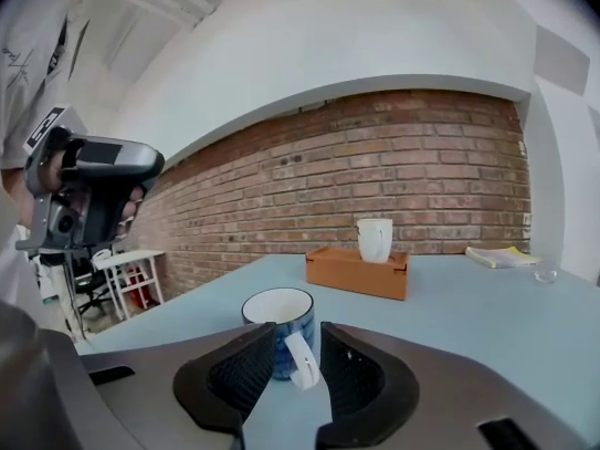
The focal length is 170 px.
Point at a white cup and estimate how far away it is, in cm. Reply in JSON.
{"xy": [372, 231], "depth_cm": 31.1}
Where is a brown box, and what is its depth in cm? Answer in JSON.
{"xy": [341, 269], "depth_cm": 36.3}
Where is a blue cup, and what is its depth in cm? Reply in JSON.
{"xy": [290, 307], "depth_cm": 18.4}
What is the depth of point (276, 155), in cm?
73.1
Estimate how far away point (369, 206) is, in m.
0.606
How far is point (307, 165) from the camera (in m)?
0.681
